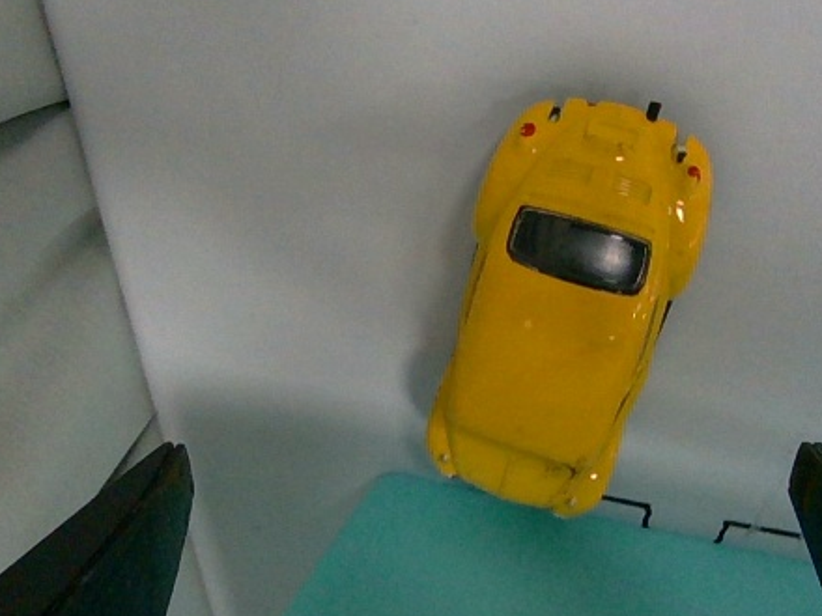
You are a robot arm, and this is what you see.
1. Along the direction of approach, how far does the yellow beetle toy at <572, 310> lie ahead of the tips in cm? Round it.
About 4 cm, forward only.
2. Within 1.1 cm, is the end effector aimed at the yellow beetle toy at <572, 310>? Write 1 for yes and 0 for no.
0
